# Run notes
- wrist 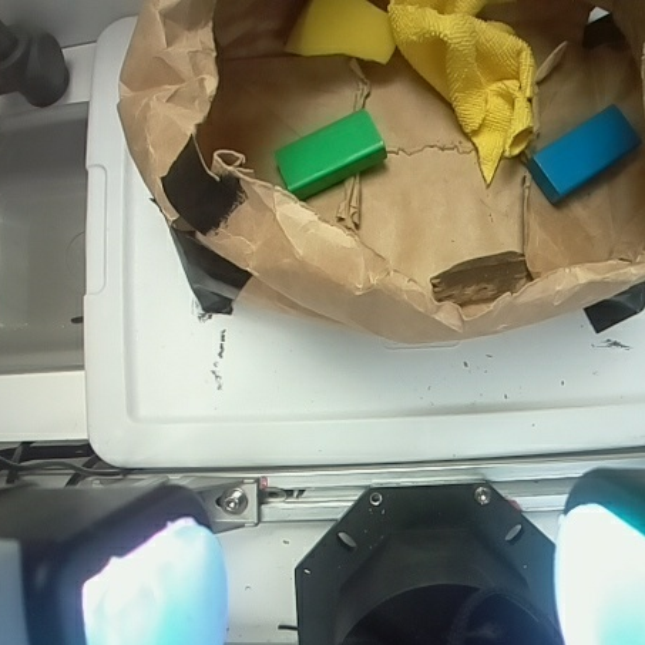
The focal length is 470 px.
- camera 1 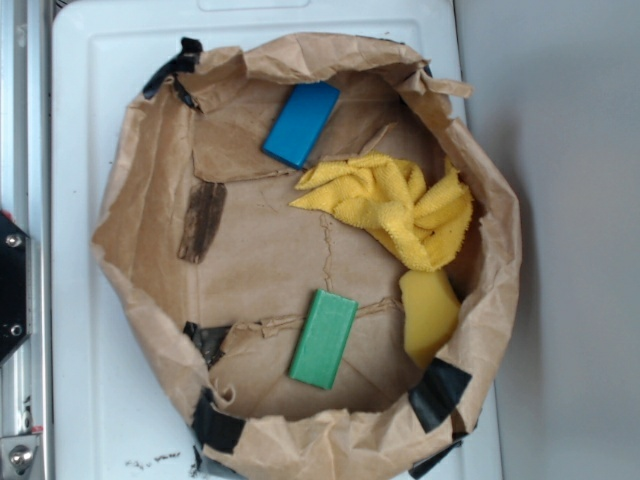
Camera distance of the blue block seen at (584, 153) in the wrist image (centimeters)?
The blue block seen at (584, 153) in the wrist image sits about 26.6 cm away.

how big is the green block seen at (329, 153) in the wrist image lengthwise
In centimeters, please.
Around 6.1 cm, longest side.

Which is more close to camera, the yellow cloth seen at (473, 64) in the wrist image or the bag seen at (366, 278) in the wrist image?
I'd say the bag.

